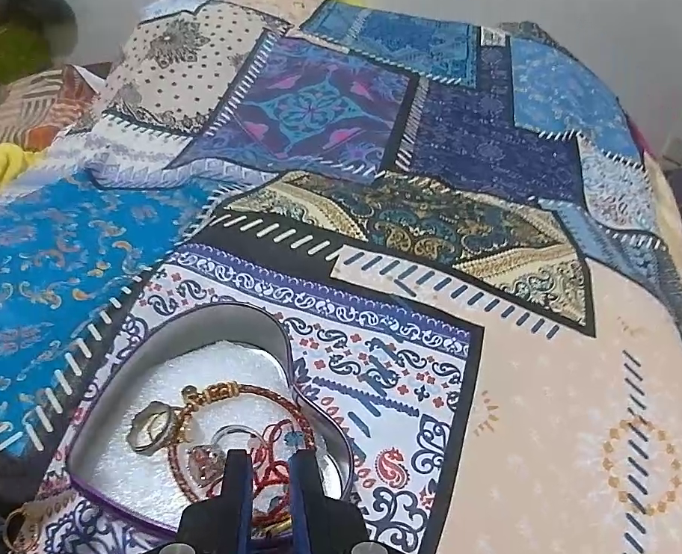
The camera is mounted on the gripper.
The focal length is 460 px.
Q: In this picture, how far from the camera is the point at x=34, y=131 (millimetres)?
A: I'd estimate 780 millimetres.
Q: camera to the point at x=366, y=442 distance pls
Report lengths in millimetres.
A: 185 millimetres, roughly.
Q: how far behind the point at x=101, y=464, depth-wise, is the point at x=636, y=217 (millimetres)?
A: It's 282 millimetres deeper.
